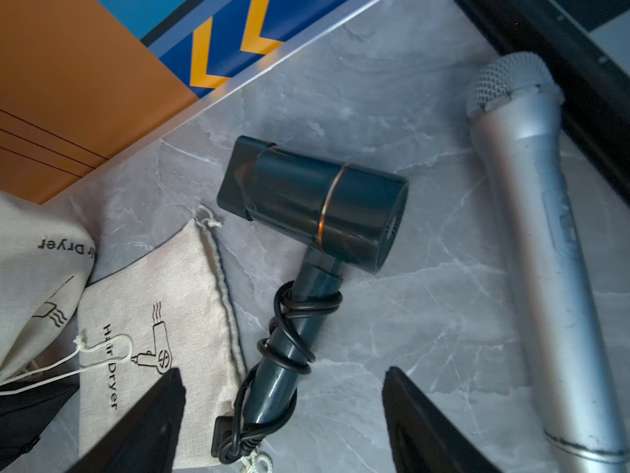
In this image, the black hair dryer at pixel 334,204 sits on the gripper's right.
The left/right displacement of the grey microphone at pixel 515,99 relative to the tool tip is 137 millimetres right.
The distance between the lens and the grey microphone at pixel 515,99 is 157 millimetres.
The black hair dryer at pixel 334,204 lies ahead of the gripper tips, along the gripper axis, by 100 millimetres.
In the eye-in-hand camera, the up/down gap between the gripper's aim and the black hair dryer at pixel 334,204 is 25 millimetres up.
